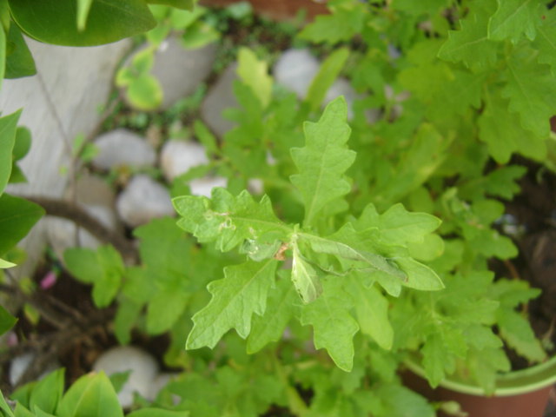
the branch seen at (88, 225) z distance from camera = 54.5 centimetres
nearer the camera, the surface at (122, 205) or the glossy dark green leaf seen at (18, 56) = the glossy dark green leaf seen at (18, 56)
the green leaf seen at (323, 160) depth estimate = 36.9 centimetres
